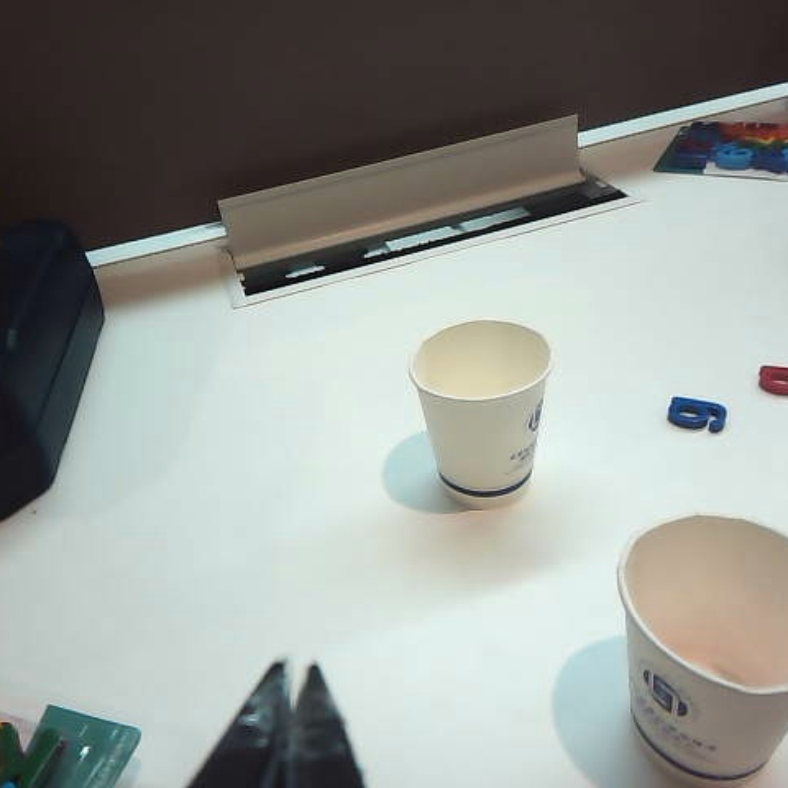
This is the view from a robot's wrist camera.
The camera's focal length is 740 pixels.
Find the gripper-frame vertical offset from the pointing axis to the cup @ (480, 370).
11.0 centimetres down
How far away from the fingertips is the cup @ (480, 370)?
33.6 centimetres
